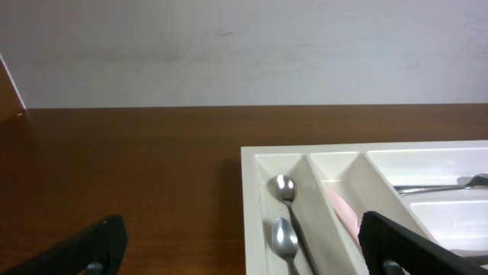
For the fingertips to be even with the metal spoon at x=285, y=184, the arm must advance 205 millimetres.
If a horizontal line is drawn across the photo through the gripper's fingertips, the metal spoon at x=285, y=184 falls above it.
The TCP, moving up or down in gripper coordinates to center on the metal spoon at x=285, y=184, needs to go 133 millimetres down.
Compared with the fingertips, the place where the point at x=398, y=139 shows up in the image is higher.
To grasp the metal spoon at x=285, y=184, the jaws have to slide right.
